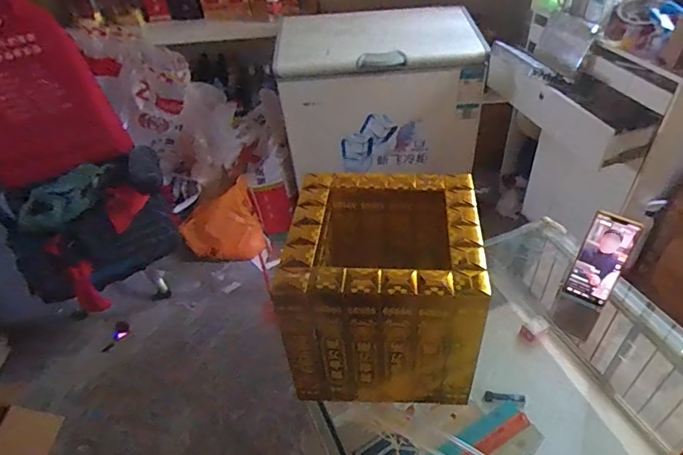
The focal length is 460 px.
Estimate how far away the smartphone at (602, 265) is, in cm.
77.2
